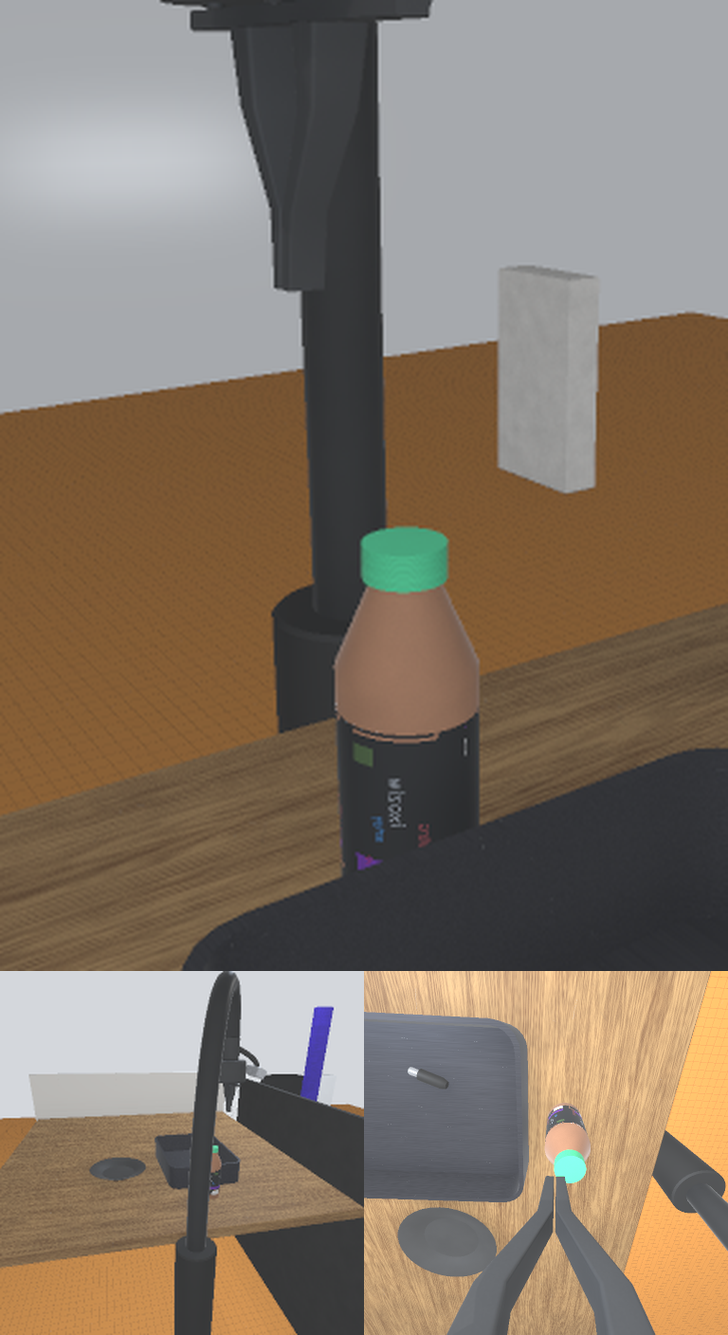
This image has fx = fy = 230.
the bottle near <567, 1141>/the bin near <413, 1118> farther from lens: bin
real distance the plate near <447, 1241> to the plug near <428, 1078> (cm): 32.0
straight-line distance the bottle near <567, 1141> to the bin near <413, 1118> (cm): 25.7
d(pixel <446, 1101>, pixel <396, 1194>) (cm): 15.2
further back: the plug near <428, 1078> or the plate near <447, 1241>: plate
